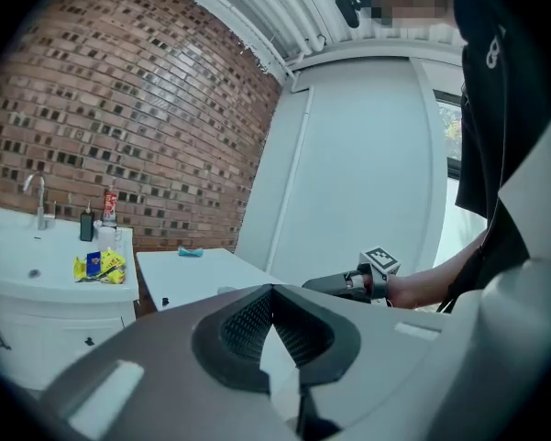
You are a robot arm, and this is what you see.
The camera is separated from the spot at <316, 225> by 35.1 in.
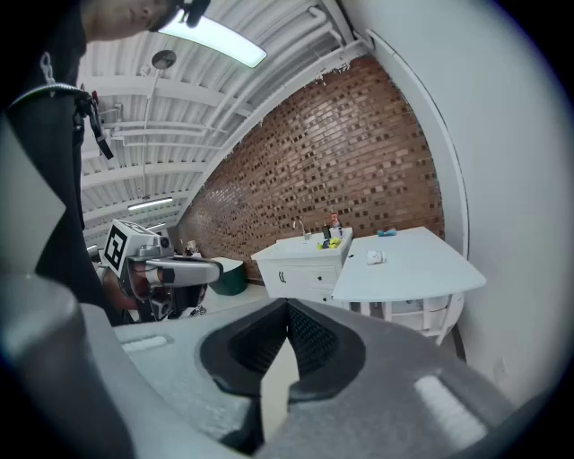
The camera is separated from the spot at <196, 189> by 122.8 in.
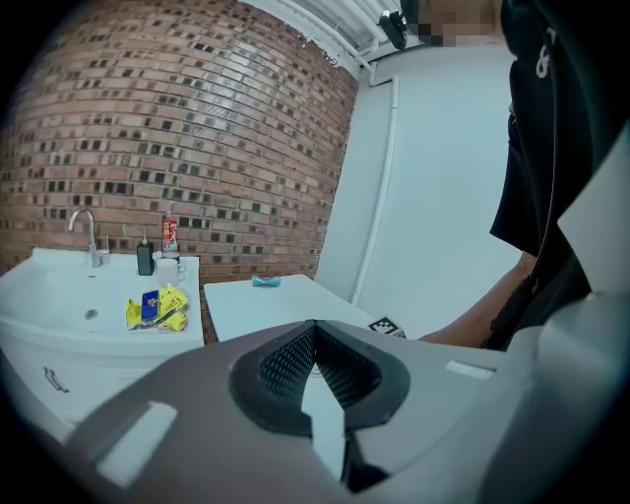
The camera is separated from the spot at <201, 166> by 20.7 in.
